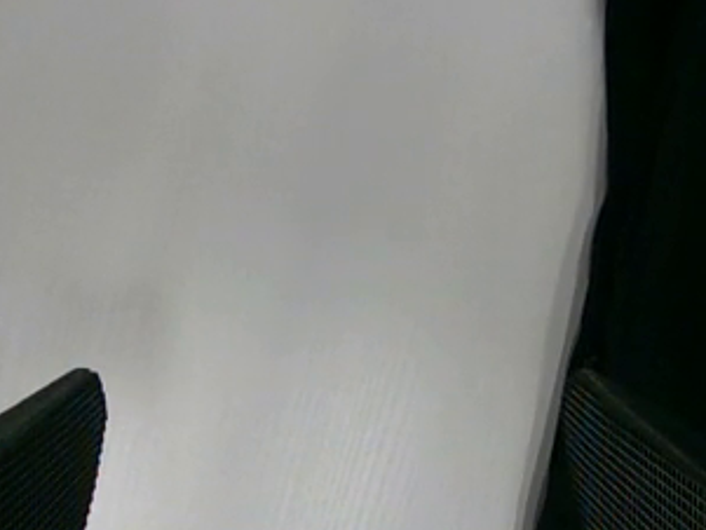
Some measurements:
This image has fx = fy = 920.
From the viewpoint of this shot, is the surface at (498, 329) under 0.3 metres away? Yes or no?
no
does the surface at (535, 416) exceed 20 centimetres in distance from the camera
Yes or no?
yes
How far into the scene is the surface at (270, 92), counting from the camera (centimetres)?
roughly 36.6 centimetres
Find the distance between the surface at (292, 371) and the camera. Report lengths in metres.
roughly 0.370 metres
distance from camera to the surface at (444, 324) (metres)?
roughly 0.395 metres
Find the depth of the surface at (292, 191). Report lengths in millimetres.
roughly 369 millimetres
